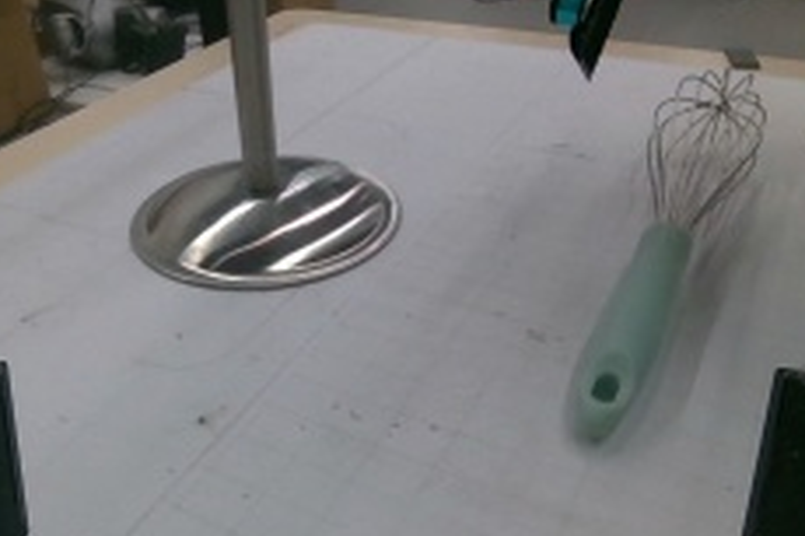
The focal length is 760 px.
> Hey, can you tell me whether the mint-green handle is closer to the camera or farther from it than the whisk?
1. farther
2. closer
2. closer
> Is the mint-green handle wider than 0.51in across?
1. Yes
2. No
1. Yes
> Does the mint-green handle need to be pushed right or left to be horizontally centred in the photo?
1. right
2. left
2. left
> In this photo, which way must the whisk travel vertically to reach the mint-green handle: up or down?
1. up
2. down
2. down
